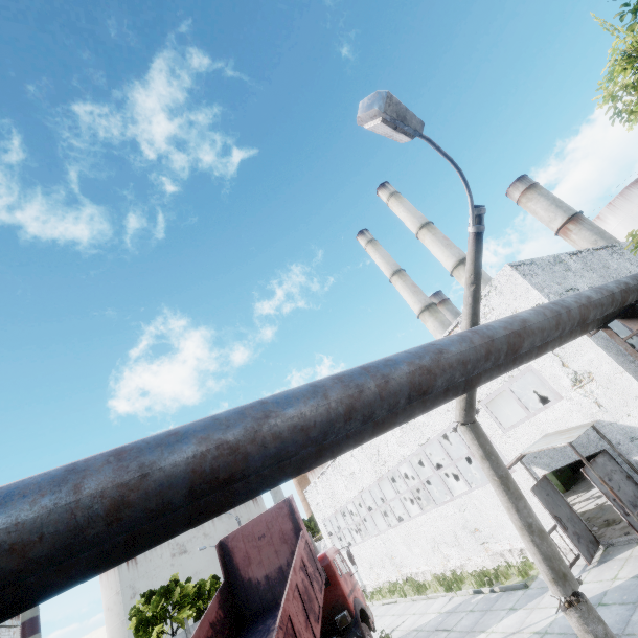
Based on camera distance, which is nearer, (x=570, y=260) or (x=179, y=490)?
(x=179, y=490)

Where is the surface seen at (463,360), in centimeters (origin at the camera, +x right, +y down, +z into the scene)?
(173, 49, 397)

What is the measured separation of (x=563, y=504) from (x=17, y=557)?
13.6 metres

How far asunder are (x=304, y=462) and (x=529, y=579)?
12.3 meters

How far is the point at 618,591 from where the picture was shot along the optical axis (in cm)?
779

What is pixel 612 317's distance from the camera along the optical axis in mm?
7773

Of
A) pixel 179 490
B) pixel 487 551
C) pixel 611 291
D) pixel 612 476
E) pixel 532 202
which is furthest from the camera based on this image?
pixel 532 202

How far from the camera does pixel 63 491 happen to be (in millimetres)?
2086

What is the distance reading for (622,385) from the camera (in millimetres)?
8844

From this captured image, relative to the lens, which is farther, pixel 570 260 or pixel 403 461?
pixel 403 461

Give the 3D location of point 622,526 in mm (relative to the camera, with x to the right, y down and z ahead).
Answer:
(9411, 6429, 10255)

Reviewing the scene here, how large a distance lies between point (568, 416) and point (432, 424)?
572 cm

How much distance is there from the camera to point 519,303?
1073 centimetres

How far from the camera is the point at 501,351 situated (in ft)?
14.3

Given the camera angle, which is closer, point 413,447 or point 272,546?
point 272,546

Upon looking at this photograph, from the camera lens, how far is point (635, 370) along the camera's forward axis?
888 cm

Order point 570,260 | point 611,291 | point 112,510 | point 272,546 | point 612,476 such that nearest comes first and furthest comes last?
1. point 112,510
2. point 611,291
3. point 612,476
4. point 272,546
5. point 570,260

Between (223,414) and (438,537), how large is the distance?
1765cm

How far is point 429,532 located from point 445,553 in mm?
1023

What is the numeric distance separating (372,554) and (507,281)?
19.7 metres

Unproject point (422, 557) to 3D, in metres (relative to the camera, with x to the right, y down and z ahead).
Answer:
(5.37, 12.43, 17.37)

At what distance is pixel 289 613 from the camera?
7.69 m

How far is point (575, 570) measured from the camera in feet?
32.0
